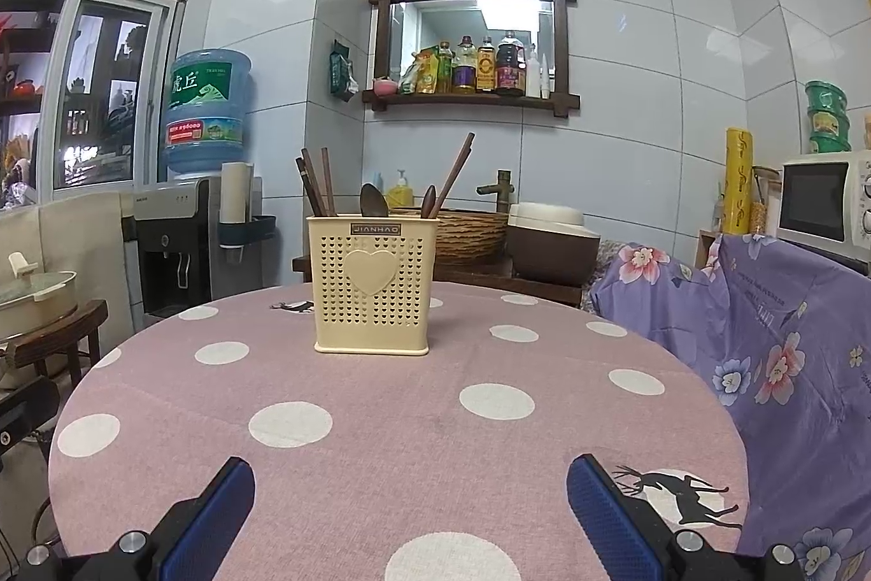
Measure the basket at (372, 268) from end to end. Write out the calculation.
Actual size ≈ 15.3 cm
Edges: (371, 354), (372, 218)
Apparent size = √((372 − 371)² + (354 − 218)²) = 136 px
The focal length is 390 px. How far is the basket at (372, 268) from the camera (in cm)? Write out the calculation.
Distance = focal length × actual size ÷ apparent size = 390 × 15.3 ÷ 136 = 43.9 cm
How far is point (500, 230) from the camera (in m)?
1.008
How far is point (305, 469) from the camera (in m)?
0.256
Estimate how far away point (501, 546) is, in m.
0.198
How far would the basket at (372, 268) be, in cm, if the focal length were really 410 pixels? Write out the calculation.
Distance = focal length × actual size ÷ apparent size = 410 × 15.3 ÷ 136 = 46.1 cm
